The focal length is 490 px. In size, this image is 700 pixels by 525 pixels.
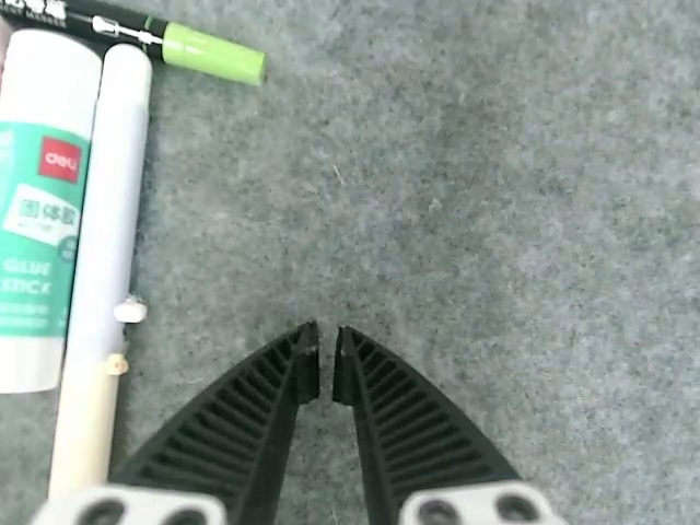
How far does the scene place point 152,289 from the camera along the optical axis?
0.517 ft

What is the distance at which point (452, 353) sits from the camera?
0.169 metres

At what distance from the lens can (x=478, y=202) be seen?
0.175m

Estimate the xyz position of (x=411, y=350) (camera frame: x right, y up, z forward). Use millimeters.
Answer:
(18, -30, 167)

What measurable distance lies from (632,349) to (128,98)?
0.189m

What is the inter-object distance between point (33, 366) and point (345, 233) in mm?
99

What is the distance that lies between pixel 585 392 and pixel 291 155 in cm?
13.2

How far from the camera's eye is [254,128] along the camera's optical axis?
0.546ft

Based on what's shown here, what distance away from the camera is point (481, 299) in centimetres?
17.2

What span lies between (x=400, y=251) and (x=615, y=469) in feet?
0.353

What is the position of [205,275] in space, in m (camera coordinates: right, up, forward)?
(-0.050, -0.004, 0.160)

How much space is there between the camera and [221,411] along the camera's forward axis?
99 millimetres

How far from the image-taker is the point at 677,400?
0.178 metres

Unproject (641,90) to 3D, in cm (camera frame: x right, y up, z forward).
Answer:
(10.6, 6.5, 18.6)

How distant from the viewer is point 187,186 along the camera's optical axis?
16.2 centimetres

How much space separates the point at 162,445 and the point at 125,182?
0.092 meters

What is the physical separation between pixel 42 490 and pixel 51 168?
0.095m

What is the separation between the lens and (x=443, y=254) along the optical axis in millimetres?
172
